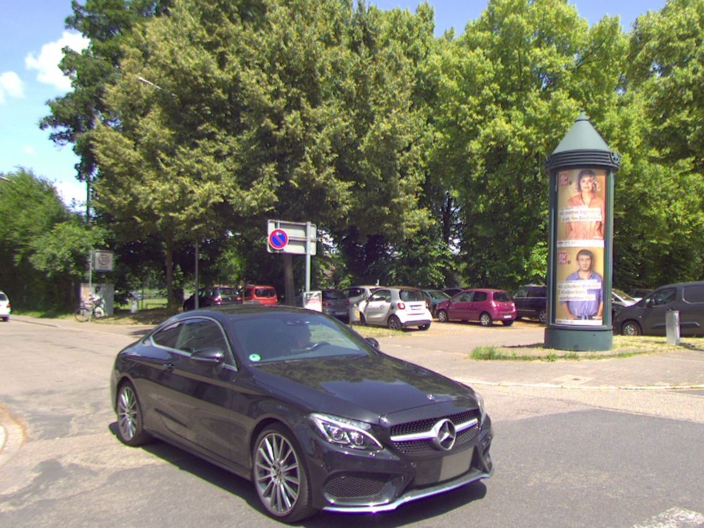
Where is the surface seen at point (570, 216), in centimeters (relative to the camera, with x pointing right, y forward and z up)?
(497, 1382, 104)

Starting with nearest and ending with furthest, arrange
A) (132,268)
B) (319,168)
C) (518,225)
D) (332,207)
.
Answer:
(319,168), (332,207), (518,225), (132,268)

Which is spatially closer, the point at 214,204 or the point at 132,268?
the point at 214,204

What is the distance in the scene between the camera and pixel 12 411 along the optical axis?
26.6 feet

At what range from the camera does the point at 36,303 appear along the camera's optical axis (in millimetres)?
39105

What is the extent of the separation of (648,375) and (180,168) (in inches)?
581

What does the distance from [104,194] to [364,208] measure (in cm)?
1353

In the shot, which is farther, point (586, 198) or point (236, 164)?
point (236, 164)

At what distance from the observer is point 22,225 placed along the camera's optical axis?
38042 mm

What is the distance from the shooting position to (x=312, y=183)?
66.2 ft

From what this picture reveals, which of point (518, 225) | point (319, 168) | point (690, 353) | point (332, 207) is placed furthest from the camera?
point (518, 225)

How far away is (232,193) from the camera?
19485 mm

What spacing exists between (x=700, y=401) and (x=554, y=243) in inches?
240

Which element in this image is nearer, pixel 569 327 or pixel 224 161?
pixel 569 327

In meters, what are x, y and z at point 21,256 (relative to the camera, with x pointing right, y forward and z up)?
(-21.01, 39.76, 0.43)

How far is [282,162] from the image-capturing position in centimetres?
2045

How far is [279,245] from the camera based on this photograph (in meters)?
18.8

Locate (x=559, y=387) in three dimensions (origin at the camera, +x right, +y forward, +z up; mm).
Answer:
(3527, 10229, -2013)

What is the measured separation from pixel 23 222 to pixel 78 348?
86.1ft

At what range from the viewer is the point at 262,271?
1598 inches

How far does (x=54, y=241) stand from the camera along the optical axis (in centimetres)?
3331

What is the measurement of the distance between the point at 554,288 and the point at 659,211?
29418mm

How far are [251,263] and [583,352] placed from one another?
29905 millimetres
